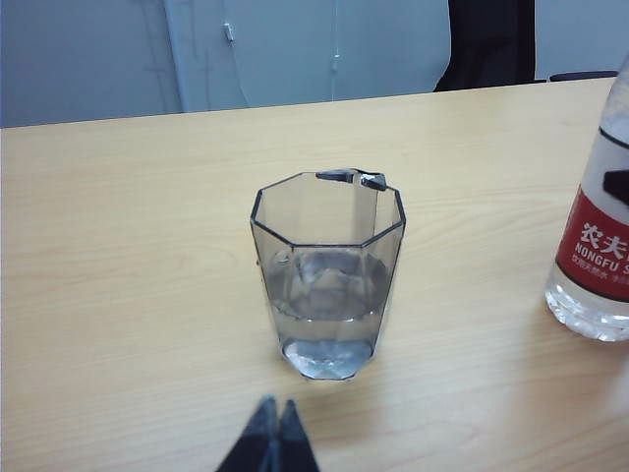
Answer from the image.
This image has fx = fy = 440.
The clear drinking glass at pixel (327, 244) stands 10.3cm high.
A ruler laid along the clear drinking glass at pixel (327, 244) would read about 11.6cm.
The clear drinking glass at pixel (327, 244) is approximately 6.8cm in width.
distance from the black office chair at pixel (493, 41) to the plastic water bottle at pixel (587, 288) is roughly 136.9cm
